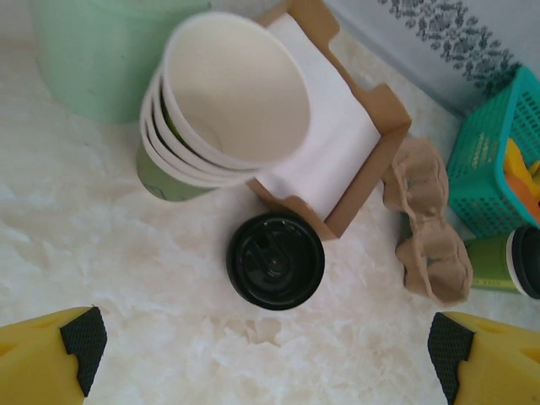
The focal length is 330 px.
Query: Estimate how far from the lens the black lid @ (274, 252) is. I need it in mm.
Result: 319
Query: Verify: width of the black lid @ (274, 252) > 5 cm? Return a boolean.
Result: True
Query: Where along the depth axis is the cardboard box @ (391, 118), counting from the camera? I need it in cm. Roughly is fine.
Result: 43
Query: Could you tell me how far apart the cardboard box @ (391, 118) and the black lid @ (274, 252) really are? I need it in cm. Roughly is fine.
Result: 25
